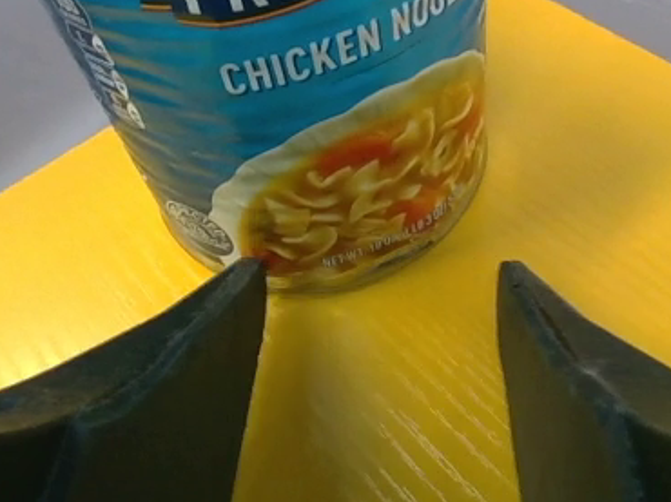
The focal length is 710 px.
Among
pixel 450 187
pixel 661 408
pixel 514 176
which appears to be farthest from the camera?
pixel 514 176

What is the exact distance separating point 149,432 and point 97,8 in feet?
0.19

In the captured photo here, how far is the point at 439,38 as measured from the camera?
0.375 feet

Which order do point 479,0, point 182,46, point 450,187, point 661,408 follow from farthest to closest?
point 450,187
point 479,0
point 182,46
point 661,408

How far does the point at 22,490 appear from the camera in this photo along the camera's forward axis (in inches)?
2.42

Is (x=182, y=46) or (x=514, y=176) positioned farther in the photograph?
(x=514, y=176)

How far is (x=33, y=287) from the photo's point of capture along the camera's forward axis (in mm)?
175

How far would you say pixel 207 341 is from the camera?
0.365ft

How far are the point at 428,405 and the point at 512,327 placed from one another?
2.6 centimetres

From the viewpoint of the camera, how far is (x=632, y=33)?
15.49 inches

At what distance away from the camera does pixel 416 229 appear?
0.495ft

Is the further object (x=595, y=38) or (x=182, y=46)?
(x=595, y=38)

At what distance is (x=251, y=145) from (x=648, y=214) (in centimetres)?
9.5

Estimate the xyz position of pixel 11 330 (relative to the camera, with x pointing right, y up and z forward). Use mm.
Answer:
(-72, -17, 169)

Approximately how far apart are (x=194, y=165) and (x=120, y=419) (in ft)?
0.19

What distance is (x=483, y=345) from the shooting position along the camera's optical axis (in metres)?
0.15

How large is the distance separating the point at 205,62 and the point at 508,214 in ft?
0.28

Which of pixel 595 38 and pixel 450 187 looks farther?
pixel 595 38

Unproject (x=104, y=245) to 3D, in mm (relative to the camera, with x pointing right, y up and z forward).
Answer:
(-56, 2, 178)

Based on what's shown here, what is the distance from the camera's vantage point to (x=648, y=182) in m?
0.16

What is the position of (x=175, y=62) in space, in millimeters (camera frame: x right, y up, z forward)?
(-24, 28, 105)

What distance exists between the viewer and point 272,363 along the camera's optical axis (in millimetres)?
154

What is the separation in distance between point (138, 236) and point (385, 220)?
6.7 cm
